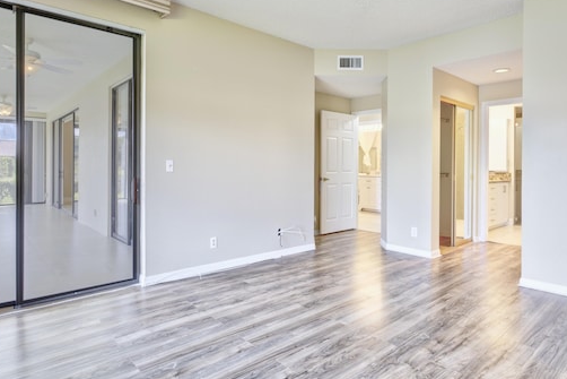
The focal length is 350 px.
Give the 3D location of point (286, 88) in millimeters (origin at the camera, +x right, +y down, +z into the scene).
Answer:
(40, -1328, 4502)

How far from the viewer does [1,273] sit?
302cm

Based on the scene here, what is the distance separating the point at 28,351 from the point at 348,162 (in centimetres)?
507

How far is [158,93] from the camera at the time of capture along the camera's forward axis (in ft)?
11.2

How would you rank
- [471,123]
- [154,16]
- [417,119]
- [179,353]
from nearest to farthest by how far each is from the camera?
[179,353] < [154,16] < [417,119] < [471,123]

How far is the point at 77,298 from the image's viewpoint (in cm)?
313

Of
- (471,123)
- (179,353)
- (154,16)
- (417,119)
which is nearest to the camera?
(179,353)

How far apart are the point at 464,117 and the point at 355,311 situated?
398 centimetres

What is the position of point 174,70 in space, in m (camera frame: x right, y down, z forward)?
(-1.11, -1.21, 3.49)

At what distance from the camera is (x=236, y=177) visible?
4088 mm

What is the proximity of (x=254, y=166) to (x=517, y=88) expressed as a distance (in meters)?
4.00

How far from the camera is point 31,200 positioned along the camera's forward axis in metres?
3.00

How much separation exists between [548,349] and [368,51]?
3.88 metres

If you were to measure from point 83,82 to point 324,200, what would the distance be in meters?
3.81

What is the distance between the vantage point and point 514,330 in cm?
252

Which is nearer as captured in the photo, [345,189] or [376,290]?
[376,290]

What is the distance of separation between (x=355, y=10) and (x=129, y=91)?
2.49 meters

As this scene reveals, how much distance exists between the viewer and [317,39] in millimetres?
4354

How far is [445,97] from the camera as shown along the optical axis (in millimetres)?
4631

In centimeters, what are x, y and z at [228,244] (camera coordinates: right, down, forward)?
(-63, 63, 406)

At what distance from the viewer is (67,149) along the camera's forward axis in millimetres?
3506

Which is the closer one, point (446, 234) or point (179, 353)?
point (179, 353)

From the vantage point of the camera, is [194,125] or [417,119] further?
[417,119]
